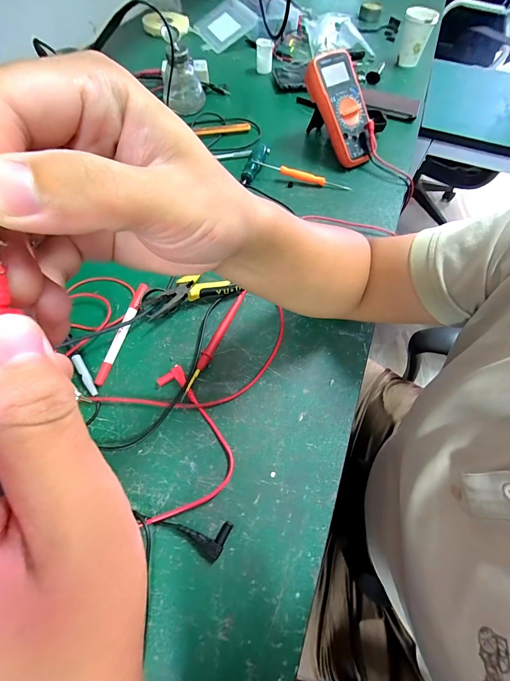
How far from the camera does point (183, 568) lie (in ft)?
0.921

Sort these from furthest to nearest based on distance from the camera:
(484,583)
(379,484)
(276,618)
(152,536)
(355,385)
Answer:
1. (379,484)
2. (355,385)
3. (152,536)
4. (276,618)
5. (484,583)

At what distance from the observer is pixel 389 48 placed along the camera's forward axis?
78.3 centimetres

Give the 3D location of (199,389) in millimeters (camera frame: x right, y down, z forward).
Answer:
(-61, 56, 357)

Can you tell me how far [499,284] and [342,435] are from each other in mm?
202

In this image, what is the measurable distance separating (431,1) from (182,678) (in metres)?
1.846

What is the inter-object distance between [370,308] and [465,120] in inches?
26.60

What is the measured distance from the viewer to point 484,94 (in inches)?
27.85

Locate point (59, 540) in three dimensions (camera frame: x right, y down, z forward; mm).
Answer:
(-46, 48, 76)

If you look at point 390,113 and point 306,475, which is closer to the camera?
point 306,475

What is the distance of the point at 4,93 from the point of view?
0.282ft

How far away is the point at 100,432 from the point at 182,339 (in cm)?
13.4

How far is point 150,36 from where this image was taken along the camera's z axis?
78.7 centimetres

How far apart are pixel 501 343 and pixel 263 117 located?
2.032 ft

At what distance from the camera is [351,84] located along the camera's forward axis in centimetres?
51.1

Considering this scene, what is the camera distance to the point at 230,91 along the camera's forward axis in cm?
65.8

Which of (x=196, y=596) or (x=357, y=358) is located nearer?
(x=196, y=596)

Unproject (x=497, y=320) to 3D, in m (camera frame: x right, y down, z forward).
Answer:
(0.193, -0.016, 0.235)

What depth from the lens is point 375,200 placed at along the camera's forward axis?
50.7 centimetres

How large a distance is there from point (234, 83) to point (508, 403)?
0.798 meters

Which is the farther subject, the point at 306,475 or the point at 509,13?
the point at 509,13

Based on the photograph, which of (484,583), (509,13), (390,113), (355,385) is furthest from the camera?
(509,13)

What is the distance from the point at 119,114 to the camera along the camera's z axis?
0.109 metres
